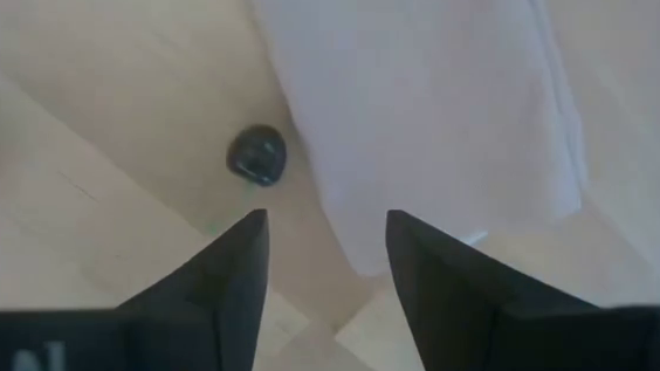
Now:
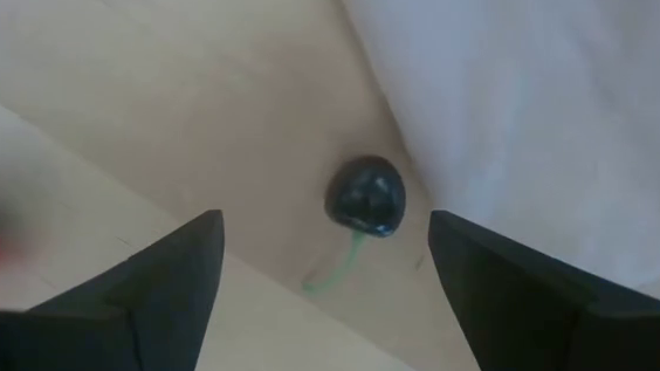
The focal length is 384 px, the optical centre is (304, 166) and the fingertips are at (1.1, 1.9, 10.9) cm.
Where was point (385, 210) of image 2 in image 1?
[270, 166]
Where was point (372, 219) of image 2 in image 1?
[260, 172]
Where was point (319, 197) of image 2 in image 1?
[223, 152]
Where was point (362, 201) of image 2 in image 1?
[253, 159]
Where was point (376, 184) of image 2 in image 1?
[265, 147]
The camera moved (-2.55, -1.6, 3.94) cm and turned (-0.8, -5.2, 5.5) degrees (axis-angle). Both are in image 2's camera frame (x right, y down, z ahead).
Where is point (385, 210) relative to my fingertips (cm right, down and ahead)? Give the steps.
In image 1: (270, 166)
Lens distortion: small
Corrected for the turn = (270, 166) rotated by (0.8, 5.2, -5.5) degrees = (305, 162)
Parallax in x = 305 - 385 = -80 px
Pixels from centre = 305 - 304 = 1 px
Depth = (focal length * move right - pixels from centre * move ahead) / parallax = (384 * (-2.55) - 1 * 3.94) / (-80) = (-979.2 - 3.94) / (-80) = -983.14 / (-80) = 12.3 cm
Right of the camera = (x - centre x) * depth / focal length = (385 - 304) * 12.3 / 384 = 2.6 cm
Down from the camera = (y - centre y) * depth / focal length = (210 - 166) * 12.3 / 384 = 1.4 cm
Offset = (right, down, depth) - fingertips = (2.6, 1.4, 12.3) - (1.1, 1.9, 10.9) = (1.5, -0.5, 1.4) cm
Between the fingers? maybe
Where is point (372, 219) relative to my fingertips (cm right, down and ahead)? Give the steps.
In image 1: (260, 172)
Lens distortion: small
Corrected for the turn = (260, 172) rotated by (0.8, 5.2, -5.5) degrees = (296, 169)
Parallax in x = 296 - 372 = -76 px
Pixels from centre = 296 - 304 = -8 px
Depth = (focal length * move right - pixels from centre * move ahead) / parallax = (384 * (-2.55) - (-8) * 3.94) / (-76) = (-979.2 - (-31.52)) / (-76) = -947.68 / (-76) = 12.5 cm
Right of the camera = (x - centre x) * depth / focal length = (372 - 304) * 12.5 / 384 = 2.2 cm
Down from the camera = (y - centre y) * depth / focal length = (219 - 166) * 12.5 / 384 = 1.7 cm
Offset = (right, down, depth) - fingertips = (2.2, 1.7, 12.5) - (1.1, 1.9, 10.9) = (1.1, -0.2, 1.6) cm
Between the fingers? no
